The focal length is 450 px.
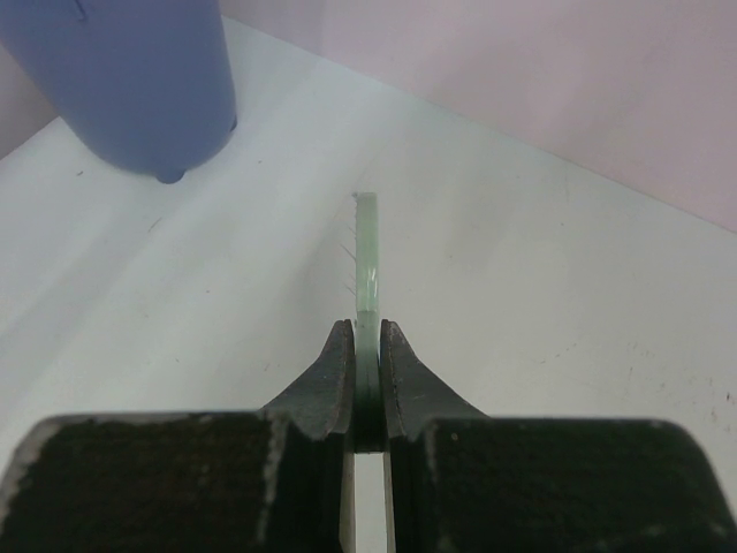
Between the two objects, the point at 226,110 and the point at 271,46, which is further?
the point at 271,46

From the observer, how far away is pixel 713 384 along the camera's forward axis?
1.615 ft

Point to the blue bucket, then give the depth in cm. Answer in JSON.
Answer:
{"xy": [127, 80], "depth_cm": 44.5}

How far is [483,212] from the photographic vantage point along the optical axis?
587 mm

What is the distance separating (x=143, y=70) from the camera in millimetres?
445

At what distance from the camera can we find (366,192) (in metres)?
0.594

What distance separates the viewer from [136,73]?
0.443 m

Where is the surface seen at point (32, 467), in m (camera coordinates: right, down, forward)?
(-0.026, 0.014, 0.033)

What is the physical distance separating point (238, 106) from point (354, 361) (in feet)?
2.116

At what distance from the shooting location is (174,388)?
46.6 cm

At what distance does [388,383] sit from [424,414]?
1.9 cm

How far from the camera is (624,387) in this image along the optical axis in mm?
487

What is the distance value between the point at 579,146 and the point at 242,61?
1.715 ft

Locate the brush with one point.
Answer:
(365, 252)

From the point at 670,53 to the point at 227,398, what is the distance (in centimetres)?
59.0

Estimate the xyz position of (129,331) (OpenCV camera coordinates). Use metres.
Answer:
(-0.269, 0.057, 0.492)

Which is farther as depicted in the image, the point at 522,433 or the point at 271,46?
the point at 271,46

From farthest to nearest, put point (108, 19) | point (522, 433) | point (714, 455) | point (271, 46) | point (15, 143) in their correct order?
point (271, 46) > point (15, 143) > point (714, 455) > point (108, 19) > point (522, 433)

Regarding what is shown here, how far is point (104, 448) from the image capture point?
0.034 meters
